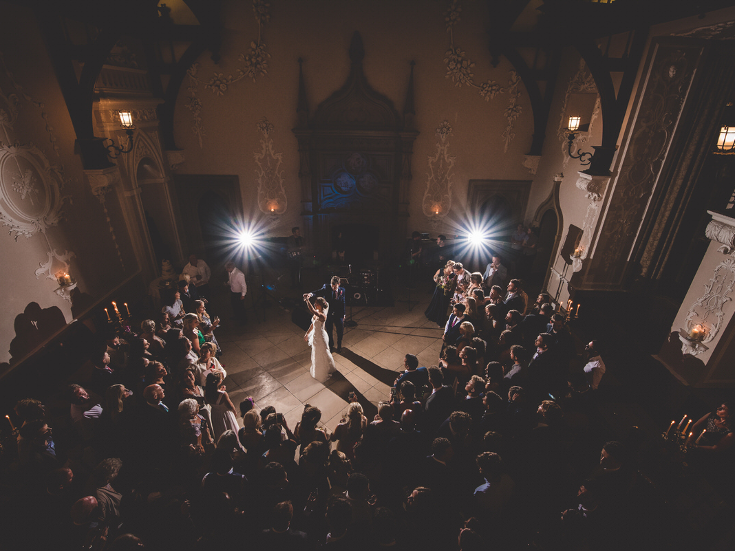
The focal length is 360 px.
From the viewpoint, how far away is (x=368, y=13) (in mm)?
7979

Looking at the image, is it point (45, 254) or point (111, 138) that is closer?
point (45, 254)

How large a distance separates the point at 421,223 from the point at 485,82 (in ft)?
12.2

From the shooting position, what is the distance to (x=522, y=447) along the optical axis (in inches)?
139

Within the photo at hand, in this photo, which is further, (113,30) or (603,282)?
(603,282)

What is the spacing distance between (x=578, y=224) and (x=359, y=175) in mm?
5191

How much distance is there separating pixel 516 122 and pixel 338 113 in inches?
175

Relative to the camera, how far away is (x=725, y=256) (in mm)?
4219

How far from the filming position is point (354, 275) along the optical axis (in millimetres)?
9266

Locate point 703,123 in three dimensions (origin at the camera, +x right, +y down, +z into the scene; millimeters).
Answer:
(5150, -2332, 5453)

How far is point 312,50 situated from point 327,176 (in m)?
2.84

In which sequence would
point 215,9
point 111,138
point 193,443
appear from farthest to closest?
1. point 215,9
2. point 111,138
3. point 193,443

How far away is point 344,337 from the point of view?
713 cm

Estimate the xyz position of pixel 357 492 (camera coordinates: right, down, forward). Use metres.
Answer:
(-0.08, 1.75, 2.87)

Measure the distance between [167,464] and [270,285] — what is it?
531 centimetres

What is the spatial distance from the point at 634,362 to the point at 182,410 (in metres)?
6.42

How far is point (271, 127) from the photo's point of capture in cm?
884

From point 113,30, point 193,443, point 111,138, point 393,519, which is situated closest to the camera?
point 393,519

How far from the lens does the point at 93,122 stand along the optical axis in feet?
20.6

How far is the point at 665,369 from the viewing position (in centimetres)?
504

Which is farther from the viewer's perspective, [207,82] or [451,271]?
[207,82]

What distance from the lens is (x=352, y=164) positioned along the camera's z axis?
9156 millimetres

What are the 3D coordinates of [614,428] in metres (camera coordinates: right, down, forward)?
(3.39, 2.10, 4.89)
